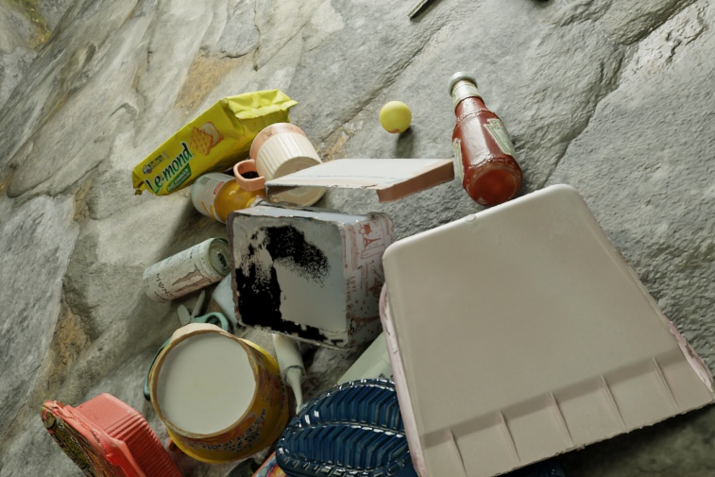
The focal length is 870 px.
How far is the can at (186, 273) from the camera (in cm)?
121.1
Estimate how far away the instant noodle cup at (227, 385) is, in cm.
88.7
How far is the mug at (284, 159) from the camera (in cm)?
115.3
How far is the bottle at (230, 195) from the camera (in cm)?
122.3
